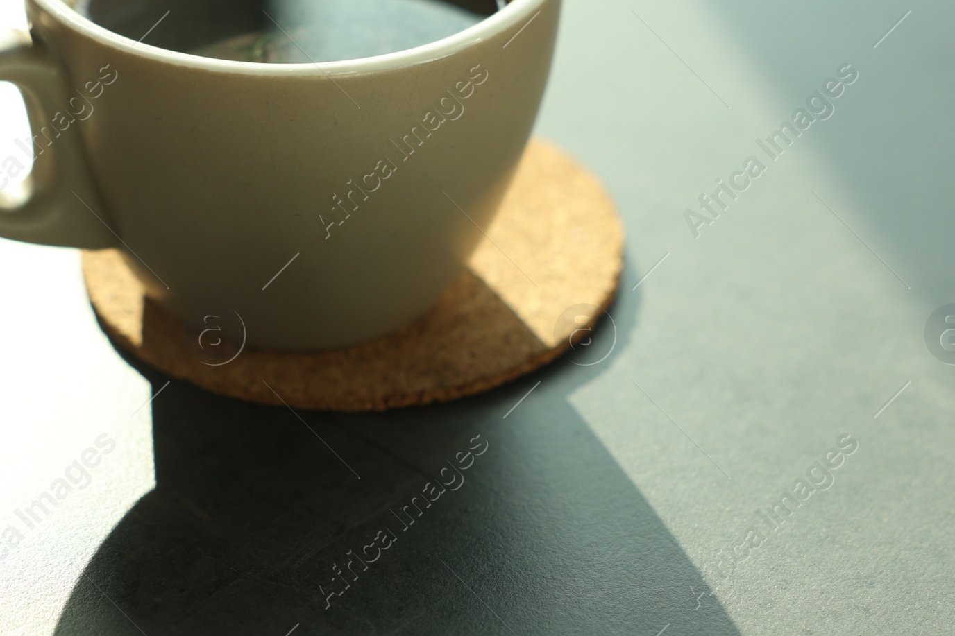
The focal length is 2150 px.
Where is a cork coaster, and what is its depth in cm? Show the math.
Pixel: (443, 344)
Opposite edges: (123, 354), (622, 254)
Apparent span = √((622 − 123)² + (354 − 254)²) = 509 px
True span ≈ 9.4 cm
Distance from the camera = focal length × true span / apparent span = 2150 × 9.4 / 509 = 39.7 cm
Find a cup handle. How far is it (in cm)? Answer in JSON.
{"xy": [51, 145], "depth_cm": 37.1}
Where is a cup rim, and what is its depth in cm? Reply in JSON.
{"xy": [344, 64], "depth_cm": 34.3}
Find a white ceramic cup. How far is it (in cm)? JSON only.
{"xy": [248, 134], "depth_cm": 34.7}
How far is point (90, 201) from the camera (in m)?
0.38
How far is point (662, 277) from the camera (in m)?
0.41
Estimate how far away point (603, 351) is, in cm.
39.5
